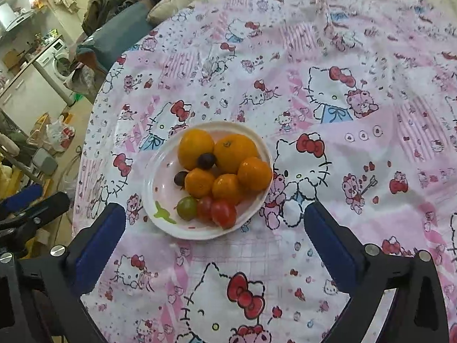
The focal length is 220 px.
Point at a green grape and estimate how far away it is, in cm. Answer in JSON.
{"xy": [187, 208], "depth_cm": 28.5}
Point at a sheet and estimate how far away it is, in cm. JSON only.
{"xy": [364, 84], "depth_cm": 29.5}
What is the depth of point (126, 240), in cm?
29.3
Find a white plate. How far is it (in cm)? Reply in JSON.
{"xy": [161, 190], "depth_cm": 33.1}
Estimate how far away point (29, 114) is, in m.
1.721
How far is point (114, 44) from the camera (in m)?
0.549
